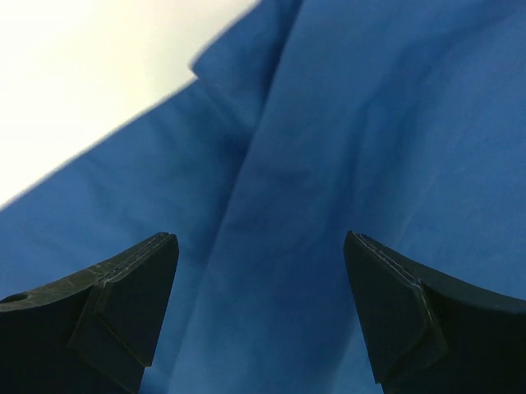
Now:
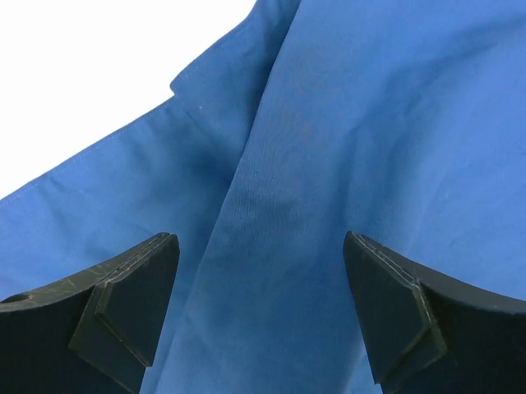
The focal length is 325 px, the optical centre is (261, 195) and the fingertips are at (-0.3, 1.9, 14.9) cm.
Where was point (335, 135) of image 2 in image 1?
[346, 108]
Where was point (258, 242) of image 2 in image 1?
[272, 210]
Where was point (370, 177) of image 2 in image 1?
[379, 147]
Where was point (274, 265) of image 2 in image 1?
[290, 231]
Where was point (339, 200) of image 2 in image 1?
[348, 169]
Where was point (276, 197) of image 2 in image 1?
[289, 168]
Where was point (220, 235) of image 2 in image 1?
[237, 204]
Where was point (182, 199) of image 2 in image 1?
[204, 173]
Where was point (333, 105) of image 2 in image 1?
[344, 81]
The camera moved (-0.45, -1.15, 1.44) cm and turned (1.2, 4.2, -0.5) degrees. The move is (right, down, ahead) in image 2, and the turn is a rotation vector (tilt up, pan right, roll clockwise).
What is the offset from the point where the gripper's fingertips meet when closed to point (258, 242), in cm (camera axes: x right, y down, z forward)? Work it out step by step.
Same point in image 1: (272, 210)
Lens distortion: small
Without the rotation = (272, 210) rotated by (-1.2, -4.2, 0.5) degrees = (248, 217)
Parallax in y = 217 - 242 = -25 px
Pixels from centre = 217 - 195 = 22 px
Depth = (focal length × move down - pixels from centre × move ahead) / parallax = (325 × (-1.15) - 22 × 1.44) / (-25) = (-373.75 - 31.68) / (-25) = -405.43 / (-25) = 16.2 cm
Right of the camera = (x - centre x) × depth / focal length = (258 - 261) × 16.2 / 325 = -0.1 cm
Down from the camera = (y - centre y) × depth / focal length = (242 - 195) × 16.2 / 325 = 2.3 cm
From the fingertips = (right, down, depth) - fingertips = (-0.1, 2.3, 16.2) - (-0.3, 1.9, 14.9) = (0.2, 0.4, 1.3) cm
Between the fingers? maybe
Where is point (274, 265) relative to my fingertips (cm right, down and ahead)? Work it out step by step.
Same point in image 1: (290, 231)
Lens distortion: small
Without the rotation = (290, 231) rotated by (-1.2, -4.2, 0.5) degrees = (266, 238)
Parallax in y = 238 - 265 = -27 px
Pixels from centre = 238 - 195 = 43 px
Depth = (focal length × move down - pixels from centre × move ahead) / parallax = (325 × (-1.15) - 43 × 1.44) / (-27) = (-373.75 - 61.92) / (-27) = -435.67 / (-27) = 16.1 cm
Right of the camera = (x - centre x) × depth / focal length = (274 - 261) × 16.1 / 325 = 0.6 cm
Down from the camera = (y - centre y) × depth / focal length = (265 - 195) × 16.1 / 325 = 3.5 cm
From the fingertips = (right, down, depth) - fingertips = (0.6, 3.5, 16.1) - (-0.3, 1.9, 14.9) = (0.9, 1.6, 1.2) cm
Between the fingers? no
